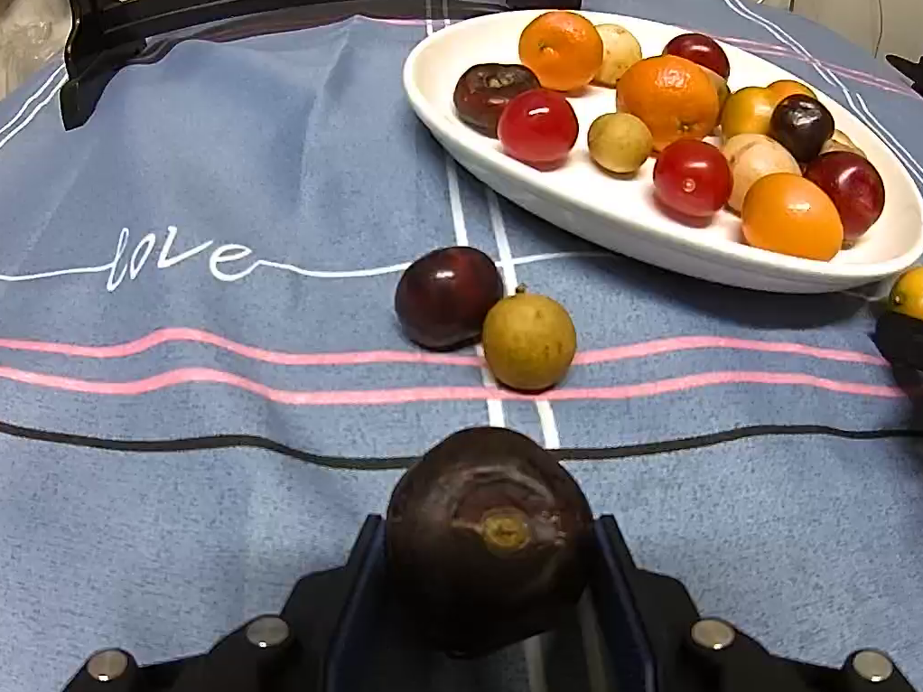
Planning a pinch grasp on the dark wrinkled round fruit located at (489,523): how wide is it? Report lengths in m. 0.043 m
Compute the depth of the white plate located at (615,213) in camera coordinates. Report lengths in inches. 5.9 in
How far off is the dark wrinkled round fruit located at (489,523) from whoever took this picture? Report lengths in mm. 105 mm
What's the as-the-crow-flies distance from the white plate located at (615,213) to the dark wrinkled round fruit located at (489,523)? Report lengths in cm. 9.5 cm
